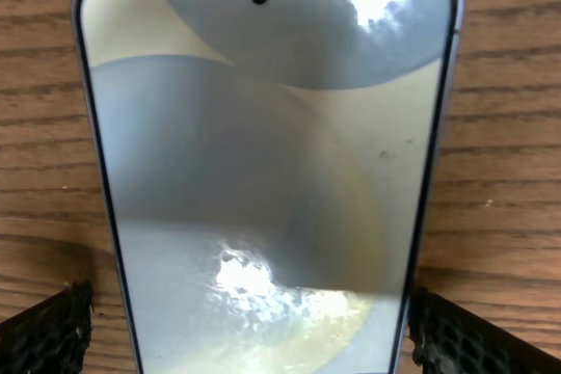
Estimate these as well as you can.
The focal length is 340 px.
The distance from the fingertips to the phone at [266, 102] is 57 millimeters.
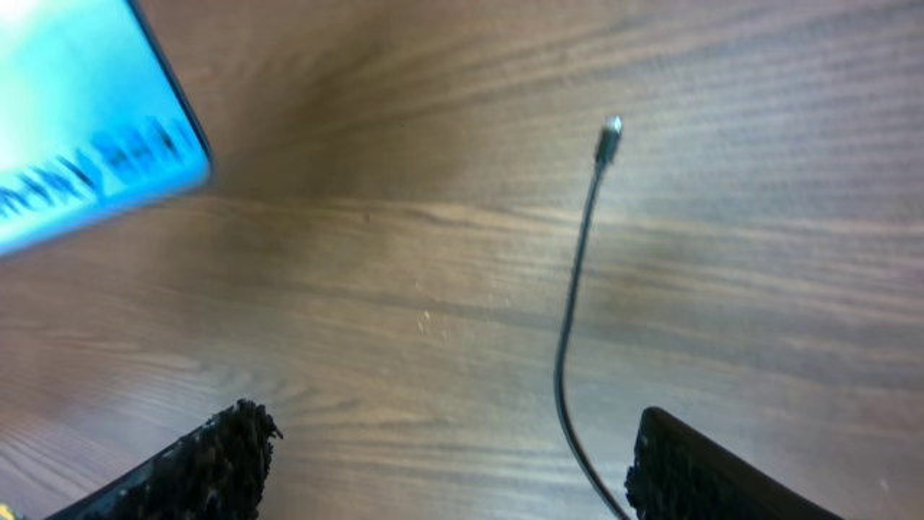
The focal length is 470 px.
The distance from the fingertips to the phone is 126 millimeters.
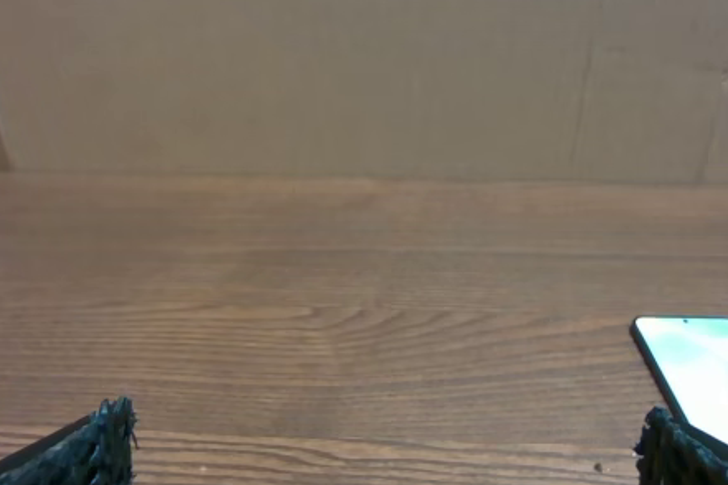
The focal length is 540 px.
The distance from the fingertips to the phone is 304 millimeters.
